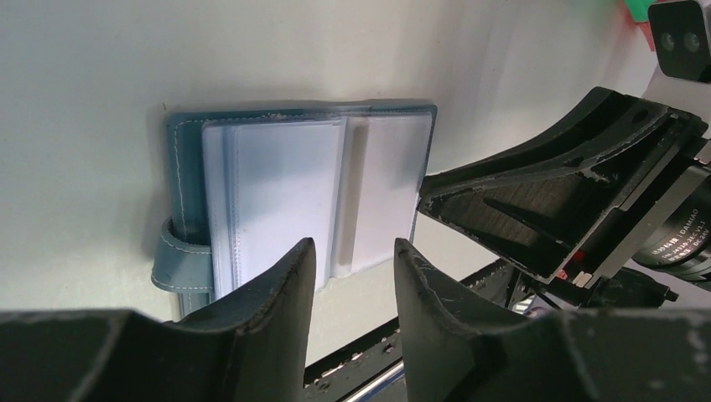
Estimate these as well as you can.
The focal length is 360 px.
How far away does the open holder at pixel 302,192 sit from the point where this was shot (cm)? In this image, the depth of the open holder at pixel 302,192 is roughly 17 centimeters.
The small strap at pixel 171,260 and the open holder at pixel 302,192: distance (cm)? The distance separating the small strap at pixel 171,260 and the open holder at pixel 302,192 is roughly 6 centimeters.
Find which of the small strap at pixel 171,260 and the spot at pixel 65,180 lies farther from the camera. Depth comparison of the small strap at pixel 171,260 and the spot at pixel 65,180: the farther is the small strap at pixel 171,260.
Find the real distance, not the image one, between the spot at pixel 150,260 and the spot at pixel 637,82. (Unit: cm) The straight-line distance between the spot at pixel 150,260 and the spot at pixel 637,82 is 68 centimeters.
Is the spot at pixel 150,260 more distant from the camera than 8 centimeters? True or false? true
Camera-to-spot at pixel 564,200 range (cm)? The spot at pixel 564,200 is at a depth of 19 centimeters.
Is the separation between the spot at pixel 306,229 and the camera under 8 centimeters? True or false? false
